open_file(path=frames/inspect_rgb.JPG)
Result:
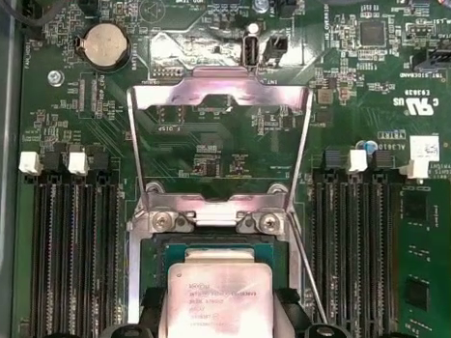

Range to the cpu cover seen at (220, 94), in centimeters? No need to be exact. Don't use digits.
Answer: Seventeen centimetres
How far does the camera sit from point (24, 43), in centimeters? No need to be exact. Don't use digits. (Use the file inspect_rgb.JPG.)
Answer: Seventeen centimetres
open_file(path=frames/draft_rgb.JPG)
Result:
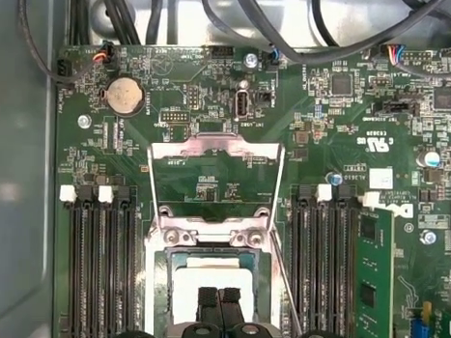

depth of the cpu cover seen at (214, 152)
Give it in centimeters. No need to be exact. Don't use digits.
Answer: Twenty-two centimetres
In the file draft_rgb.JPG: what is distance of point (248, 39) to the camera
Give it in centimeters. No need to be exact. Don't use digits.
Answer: Twenty-two centimetres
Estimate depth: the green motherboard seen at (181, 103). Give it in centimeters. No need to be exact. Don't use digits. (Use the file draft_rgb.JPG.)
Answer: Twenty-two centimetres
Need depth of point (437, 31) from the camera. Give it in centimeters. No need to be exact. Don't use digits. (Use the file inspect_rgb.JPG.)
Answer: Eighteen centimetres
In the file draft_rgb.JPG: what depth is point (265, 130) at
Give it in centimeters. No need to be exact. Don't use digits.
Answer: Twenty-two centimetres
